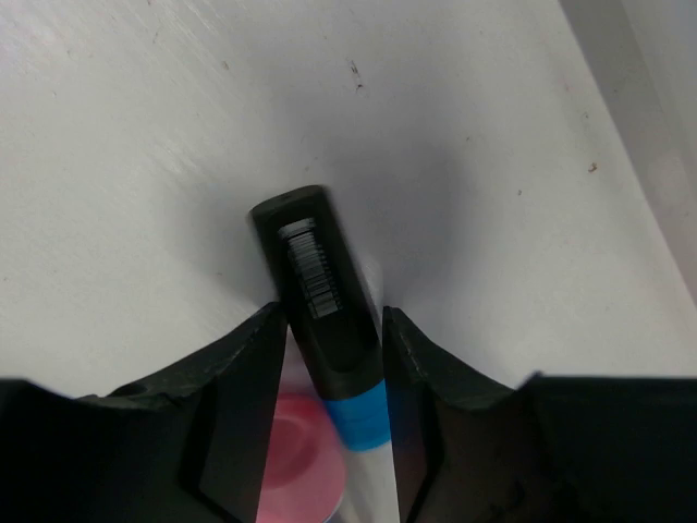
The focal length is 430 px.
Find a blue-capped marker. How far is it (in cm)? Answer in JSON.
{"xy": [298, 231], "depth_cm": 12.4}
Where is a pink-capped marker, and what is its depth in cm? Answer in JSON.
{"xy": [303, 484], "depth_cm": 15.0}
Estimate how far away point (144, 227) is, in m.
0.131
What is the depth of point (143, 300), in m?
0.144
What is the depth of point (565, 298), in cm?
15.3
